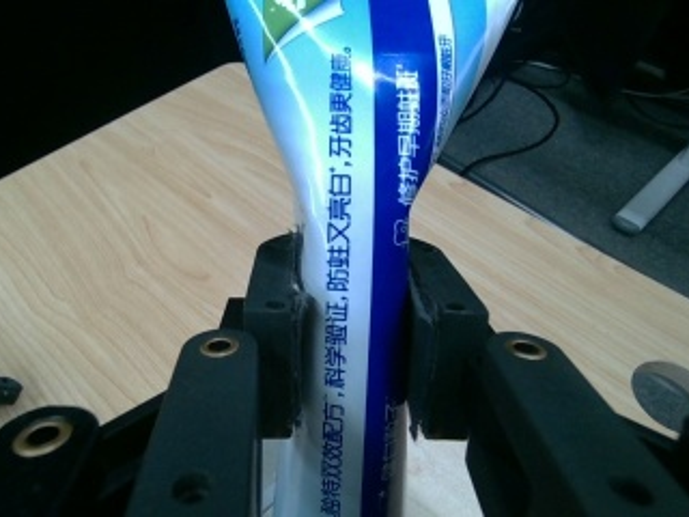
[request] Depth estimate for pixel (72, 326), please. Give it in inches. A rough figure will do. Use a full sentence.
[reply] The picture puts pixel (72, 326) at a depth of 13 in.
[request] What's the distance to pixel (360, 462) from the camera position? Give it in inches. A rough figure will do. Use a full sentence.
[reply] In this image, the depth of pixel (360, 462) is roughly 3 in.
[request] So how far away from us is pixel (240, 87) in this picture? Give it in inches. A rough figure will do. Use a full sentence.
[reply] The z-distance from the camera to pixel (240, 87) is 21 in.
[request] I'd like the distance from the camera to pixel (468, 44). Give it in inches. A rough figure will do. Use a full sentence.
[reply] From the lens, pixel (468, 44) is about 3 in away.
[request] Find the depth of pixel (651, 487). Give it in inches. A rough figure will do. Use a full sentence.
[reply] The estimated depth of pixel (651, 487) from the camera is 2 in.
[request] For my depth test, please say which of pixel (539, 313) and pixel (662, 119) is the farther object. Use a full sentence.
[reply] As for pixel (539, 313) and pixel (662, 119), the farther away is pixel (662, 119).
[request] From pixel (651, 487), how far is pixel (539, 313)? Give it in inches. A rough figure will do. Use a full sentence.
[reply] Pixel (539, 313) lies at a distance from pixel (651, 487) of about 13 in.
